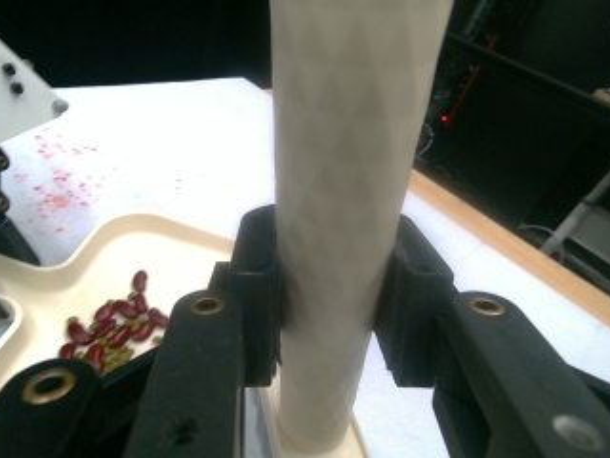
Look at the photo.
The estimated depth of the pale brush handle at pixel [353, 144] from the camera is 6.3 cm.
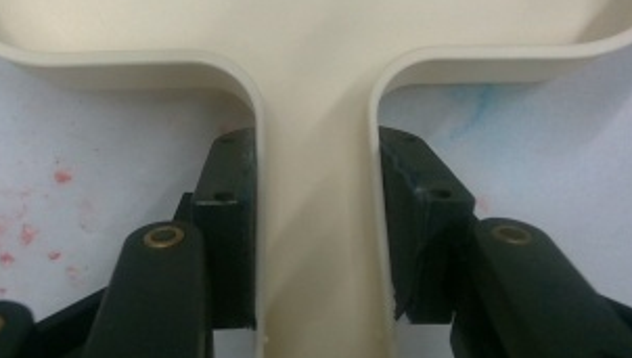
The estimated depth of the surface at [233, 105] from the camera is 11.9 cm.
